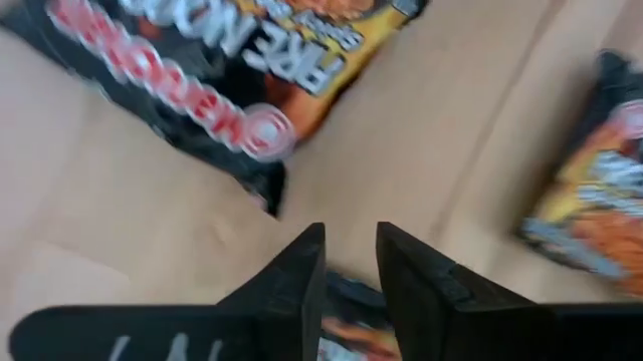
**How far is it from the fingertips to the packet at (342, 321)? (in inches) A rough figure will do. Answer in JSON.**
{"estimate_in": 3}

